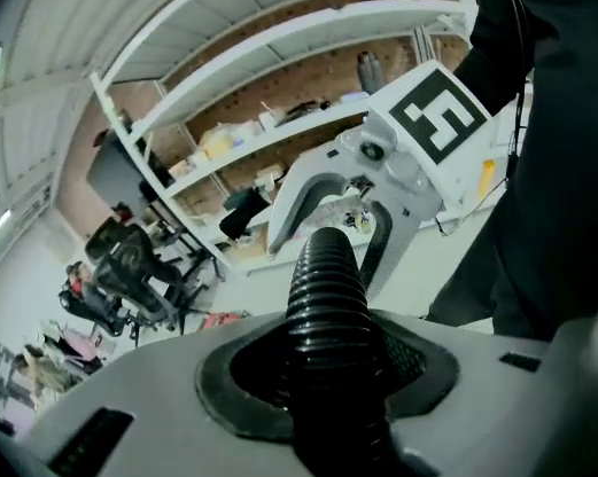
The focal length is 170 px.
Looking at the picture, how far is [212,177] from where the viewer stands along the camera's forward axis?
155.9cm

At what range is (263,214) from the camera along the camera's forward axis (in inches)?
43.52

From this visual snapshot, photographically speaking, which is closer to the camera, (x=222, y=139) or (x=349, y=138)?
(x=349, y=138)

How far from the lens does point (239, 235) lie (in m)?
1.188

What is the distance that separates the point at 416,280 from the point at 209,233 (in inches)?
59.21

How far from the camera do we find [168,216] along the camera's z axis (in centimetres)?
164.0

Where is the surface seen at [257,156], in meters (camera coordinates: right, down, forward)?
(-0.390, -0.736, 1.472)

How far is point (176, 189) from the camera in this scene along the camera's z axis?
39.17 inches

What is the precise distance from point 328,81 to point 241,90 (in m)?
0.679

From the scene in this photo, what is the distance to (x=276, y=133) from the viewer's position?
73.6 centimetres

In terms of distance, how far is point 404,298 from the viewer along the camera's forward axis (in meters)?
0.932

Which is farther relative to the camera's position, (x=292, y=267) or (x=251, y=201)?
(x=292, y=267)

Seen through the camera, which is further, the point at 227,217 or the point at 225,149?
the point at 227,217

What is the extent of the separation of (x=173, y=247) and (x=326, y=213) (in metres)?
2.144

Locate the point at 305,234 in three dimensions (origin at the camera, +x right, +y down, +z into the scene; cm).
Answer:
(5.5, -3.2, 141.2)

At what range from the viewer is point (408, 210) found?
119 mm

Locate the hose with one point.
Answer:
(325,300)

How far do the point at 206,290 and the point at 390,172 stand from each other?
2.133 m
